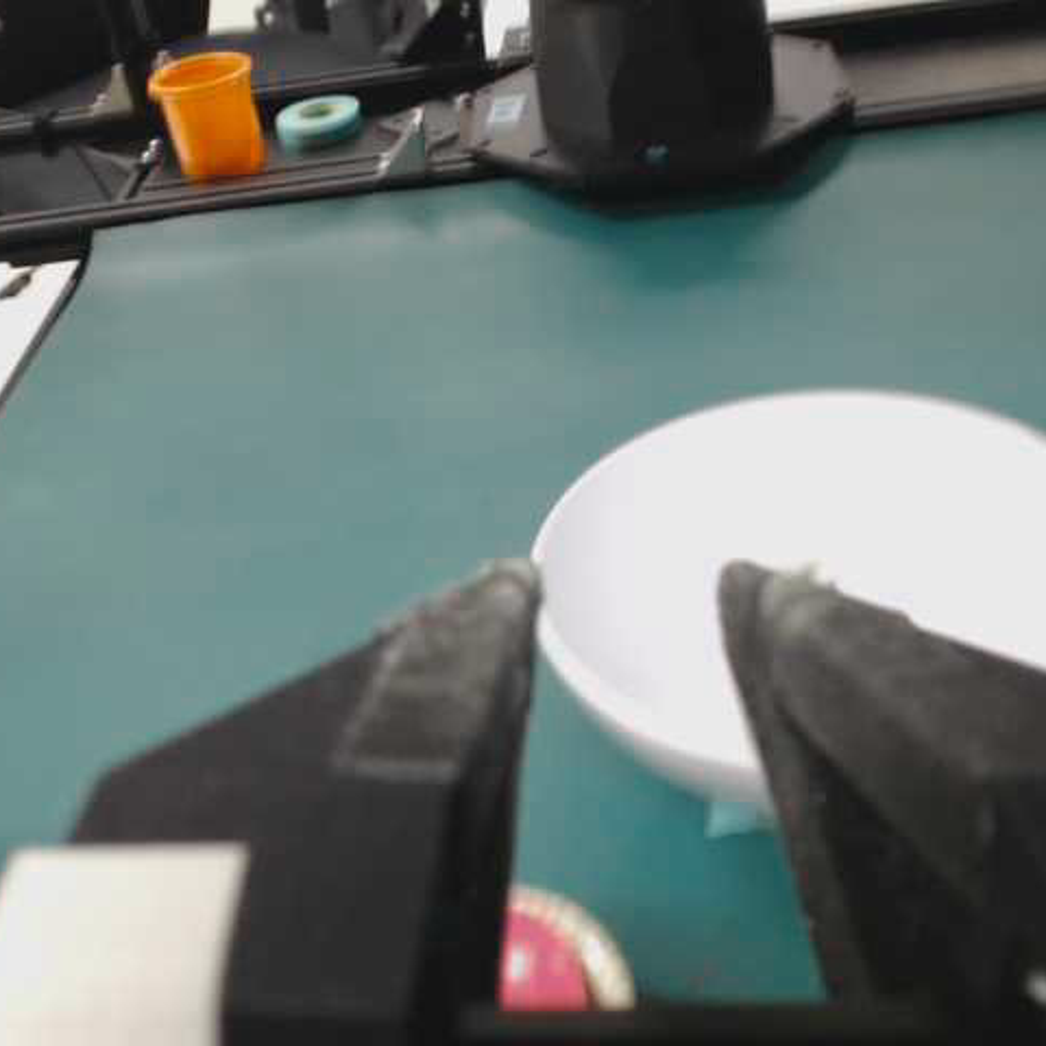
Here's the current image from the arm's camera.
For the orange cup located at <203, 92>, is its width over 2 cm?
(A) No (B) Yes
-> (B) Yes
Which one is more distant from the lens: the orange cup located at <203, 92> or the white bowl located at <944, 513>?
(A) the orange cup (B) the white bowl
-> (A) the orange cup
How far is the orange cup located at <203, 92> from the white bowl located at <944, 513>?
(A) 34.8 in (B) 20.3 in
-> (B) 20.3 in
